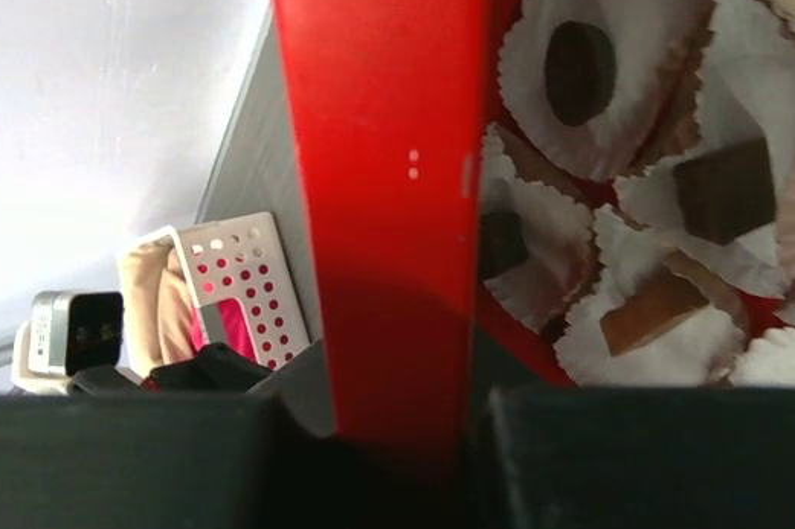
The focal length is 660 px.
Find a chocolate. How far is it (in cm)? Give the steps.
Pixel: (722, 179)
Edge pixels: (679, 208), (773, 182)
Size in the image = √((773 − 679)² + (208 − 182)²) = 98 px
Physical size ≈ 2.8 cm
Depth = focal length × physical size / size in the image = 660 × 2.8 / 98 = 18.9 cm
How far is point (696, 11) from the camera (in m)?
0.197
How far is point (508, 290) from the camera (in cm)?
29.7
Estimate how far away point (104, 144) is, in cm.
56.0
